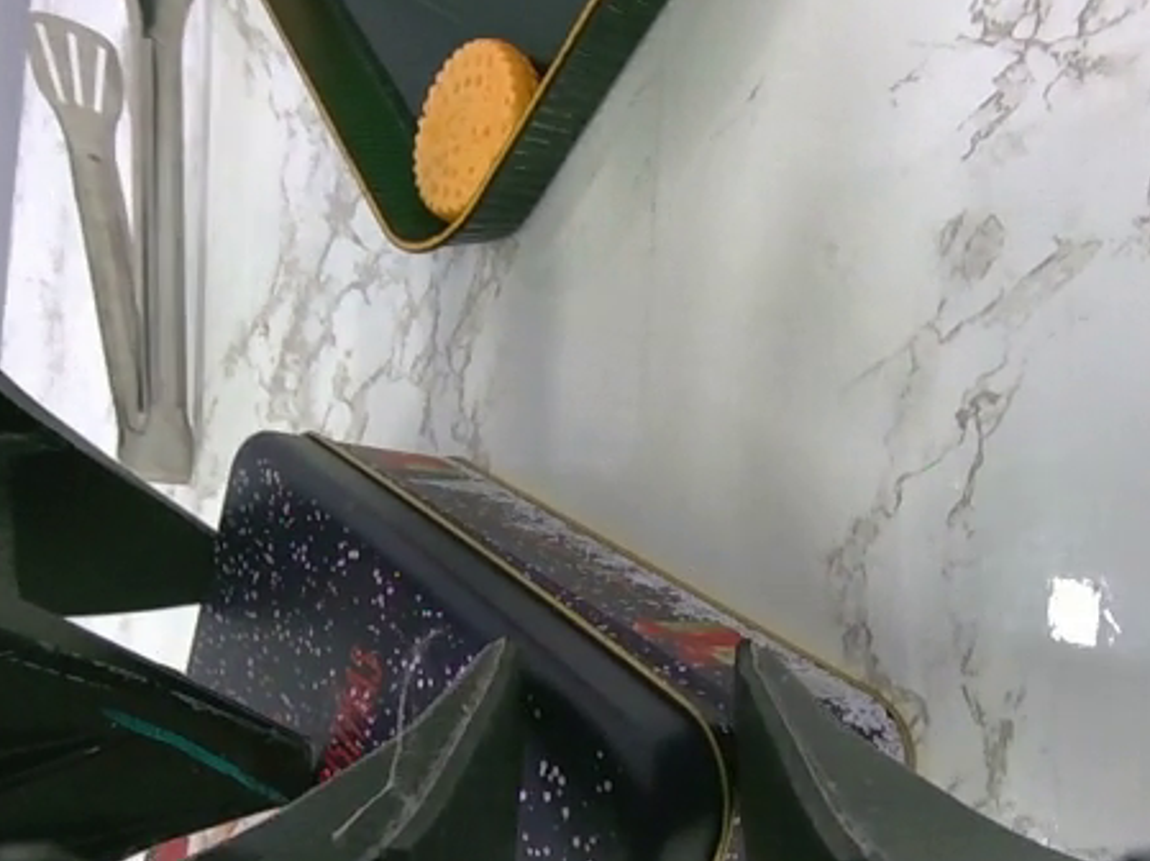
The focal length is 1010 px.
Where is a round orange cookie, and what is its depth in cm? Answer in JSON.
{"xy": [480, 96], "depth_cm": 26.3}
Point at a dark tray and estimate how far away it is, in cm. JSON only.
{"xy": [372, 3], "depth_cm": 33.6}
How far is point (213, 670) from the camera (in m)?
0.246
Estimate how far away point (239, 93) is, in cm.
40.8
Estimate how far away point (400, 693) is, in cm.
18.3
